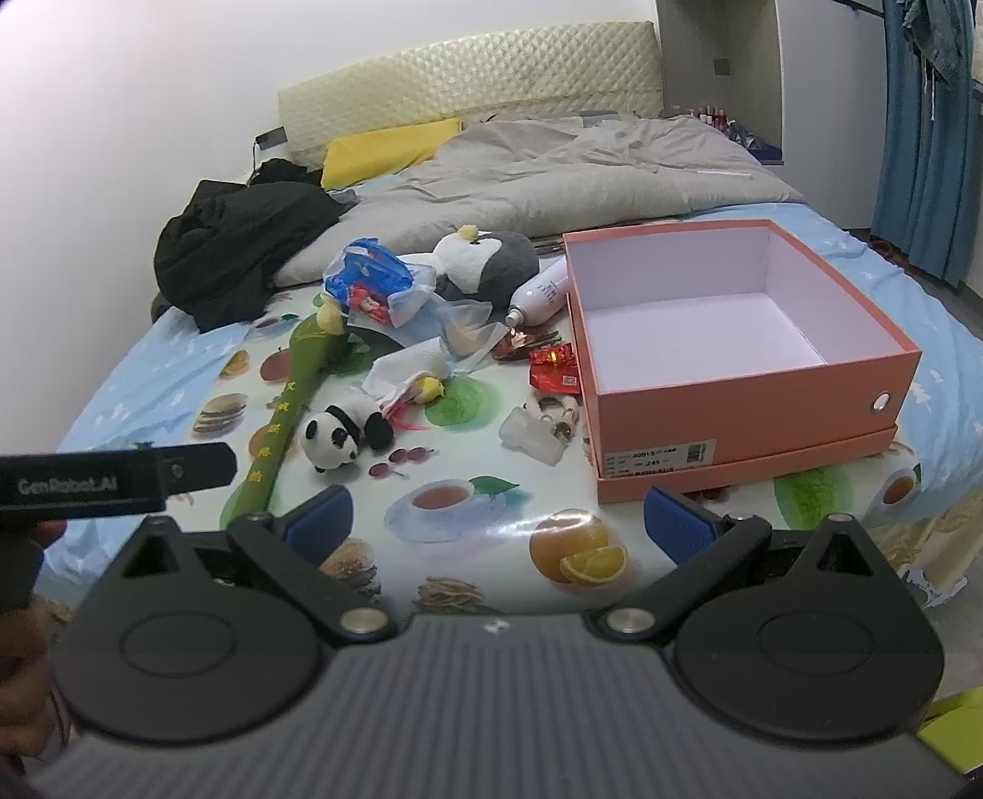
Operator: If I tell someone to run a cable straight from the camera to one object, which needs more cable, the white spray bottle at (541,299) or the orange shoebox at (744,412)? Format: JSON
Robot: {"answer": "the white spray bottle"}
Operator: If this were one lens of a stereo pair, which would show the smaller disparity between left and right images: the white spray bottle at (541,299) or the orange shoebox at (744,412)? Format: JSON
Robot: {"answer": "the white spray bottle"}
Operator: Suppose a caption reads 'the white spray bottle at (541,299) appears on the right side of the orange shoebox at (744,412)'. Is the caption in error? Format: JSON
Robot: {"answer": "yes"}
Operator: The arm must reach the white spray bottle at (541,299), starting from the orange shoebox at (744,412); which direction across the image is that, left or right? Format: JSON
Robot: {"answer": "left"}
